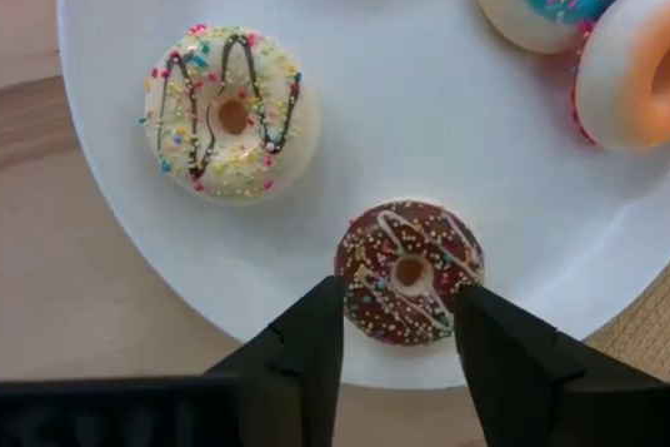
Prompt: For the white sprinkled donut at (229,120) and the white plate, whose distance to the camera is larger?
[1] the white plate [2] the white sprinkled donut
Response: 1

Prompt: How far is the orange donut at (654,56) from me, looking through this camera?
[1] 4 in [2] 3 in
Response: 1

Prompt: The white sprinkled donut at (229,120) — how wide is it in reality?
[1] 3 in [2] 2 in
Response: 2

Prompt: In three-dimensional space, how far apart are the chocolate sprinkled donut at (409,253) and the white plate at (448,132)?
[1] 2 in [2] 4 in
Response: 1

